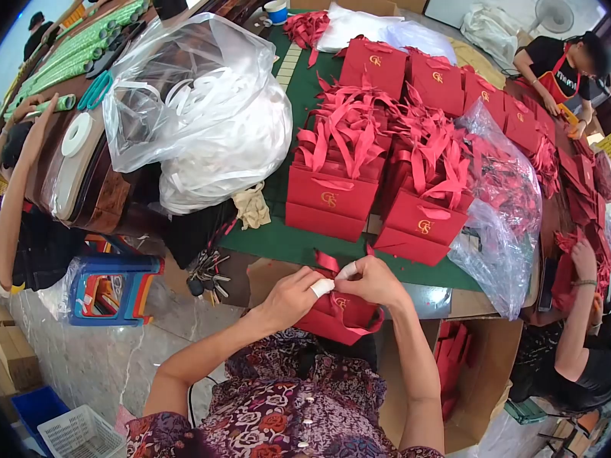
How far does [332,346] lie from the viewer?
51.0cm

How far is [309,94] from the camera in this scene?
1.691ft

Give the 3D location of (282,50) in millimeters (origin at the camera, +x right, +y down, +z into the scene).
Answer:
(-71, -508, 529)

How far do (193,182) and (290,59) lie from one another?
1.483 ft

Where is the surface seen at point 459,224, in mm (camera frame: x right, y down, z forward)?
(274, -8, 354)

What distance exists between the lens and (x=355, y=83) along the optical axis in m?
0.441

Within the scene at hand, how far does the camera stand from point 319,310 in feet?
1.342

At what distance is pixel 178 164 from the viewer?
31.8 cm

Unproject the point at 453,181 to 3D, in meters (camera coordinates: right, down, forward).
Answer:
(0.240, -0.077, 0.323)

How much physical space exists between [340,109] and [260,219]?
25.0cm

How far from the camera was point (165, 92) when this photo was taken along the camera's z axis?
310 mm

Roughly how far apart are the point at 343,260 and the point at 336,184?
163 millimetres

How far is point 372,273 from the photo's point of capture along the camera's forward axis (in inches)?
13.61

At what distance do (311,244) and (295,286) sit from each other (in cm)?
13.5

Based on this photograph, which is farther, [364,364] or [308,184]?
[364,364]

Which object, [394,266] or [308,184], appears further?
[394,266]

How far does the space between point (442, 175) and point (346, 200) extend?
18.0 cm

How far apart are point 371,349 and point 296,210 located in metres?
0.384

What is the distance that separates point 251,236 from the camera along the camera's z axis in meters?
0.455

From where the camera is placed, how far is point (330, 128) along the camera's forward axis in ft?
1.175
